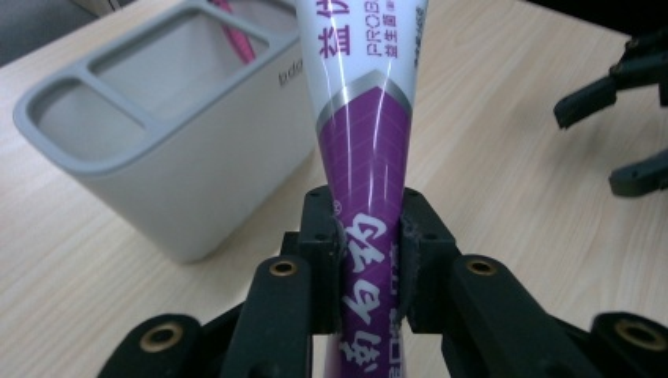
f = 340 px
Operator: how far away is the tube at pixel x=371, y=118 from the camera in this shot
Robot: 8.0 cm
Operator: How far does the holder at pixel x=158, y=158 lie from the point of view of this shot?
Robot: 14.6 cm
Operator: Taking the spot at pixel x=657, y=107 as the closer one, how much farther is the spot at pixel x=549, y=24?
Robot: 7.2 cm
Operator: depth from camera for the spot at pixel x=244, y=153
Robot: 20.2 cm
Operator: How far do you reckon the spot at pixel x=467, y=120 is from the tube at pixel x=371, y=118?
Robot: 25.7 cm
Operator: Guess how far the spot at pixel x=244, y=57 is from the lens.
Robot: 21.0 cm
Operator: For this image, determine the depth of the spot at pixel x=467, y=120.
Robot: 30.7 cm
